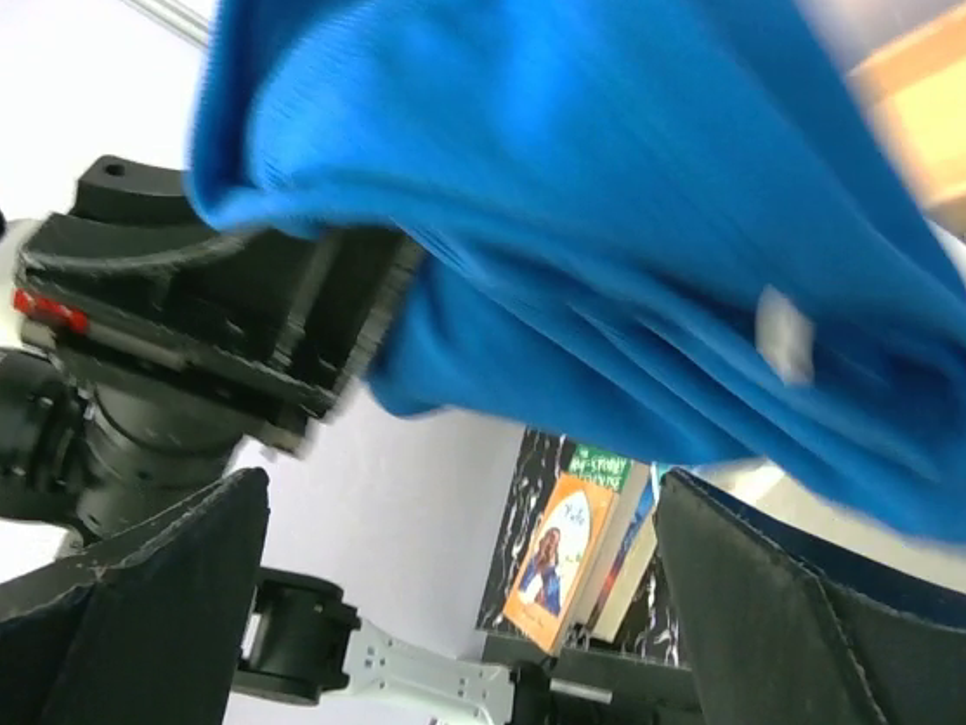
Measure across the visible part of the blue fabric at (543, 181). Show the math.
True span ≈ 17.6 cm
Edge pixels: (201, 102), (959, 277)
Span in the image = √((959 - 201)² + (277 - 102)²) = 778 px
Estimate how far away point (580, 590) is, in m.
0.774
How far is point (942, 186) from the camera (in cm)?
64.7
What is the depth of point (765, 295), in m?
0.137
